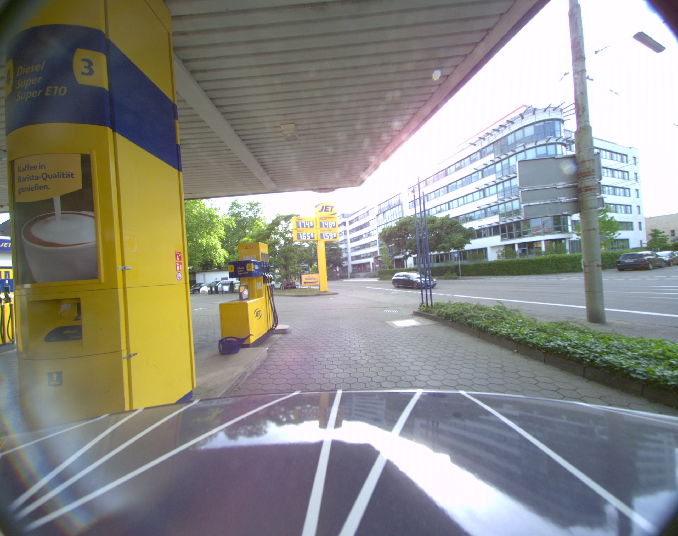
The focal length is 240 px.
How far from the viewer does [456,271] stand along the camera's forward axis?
33584 mm

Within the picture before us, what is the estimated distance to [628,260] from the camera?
2100cm

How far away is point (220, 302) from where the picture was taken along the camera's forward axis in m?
18.6

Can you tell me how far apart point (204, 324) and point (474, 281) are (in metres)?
23.3

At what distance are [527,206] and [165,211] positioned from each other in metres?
7.83

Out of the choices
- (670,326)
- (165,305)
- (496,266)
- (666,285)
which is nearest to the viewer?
(165,305)

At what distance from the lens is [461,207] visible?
41.3 metres

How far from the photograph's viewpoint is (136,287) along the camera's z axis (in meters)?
2.14

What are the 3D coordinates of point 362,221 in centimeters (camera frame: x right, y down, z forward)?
(689, -1553, 7459)

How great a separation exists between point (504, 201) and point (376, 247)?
3601 cm

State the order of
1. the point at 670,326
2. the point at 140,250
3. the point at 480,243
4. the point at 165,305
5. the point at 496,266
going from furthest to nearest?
the point at 480,243 > the point at 496,266 > the point at 670,326 > the point at 165,305 > the point at 140,250

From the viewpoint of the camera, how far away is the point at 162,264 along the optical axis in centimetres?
246

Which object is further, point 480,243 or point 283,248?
point 480,243

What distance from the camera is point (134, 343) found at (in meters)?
2.06

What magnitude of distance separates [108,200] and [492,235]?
43.8m

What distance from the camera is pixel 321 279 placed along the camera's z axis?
20834 mm

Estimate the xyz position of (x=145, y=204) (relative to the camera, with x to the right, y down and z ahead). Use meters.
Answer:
(-1.89, -0.64, 2.31)

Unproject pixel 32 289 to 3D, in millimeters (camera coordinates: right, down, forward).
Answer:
(-2259, 141, 1749)

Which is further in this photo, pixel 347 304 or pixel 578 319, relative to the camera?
pixel 347 304

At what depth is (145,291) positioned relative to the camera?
2225 mm

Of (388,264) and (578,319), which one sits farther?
(388,264)

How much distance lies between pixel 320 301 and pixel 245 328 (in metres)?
12.2

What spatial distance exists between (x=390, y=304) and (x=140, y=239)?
461 inches
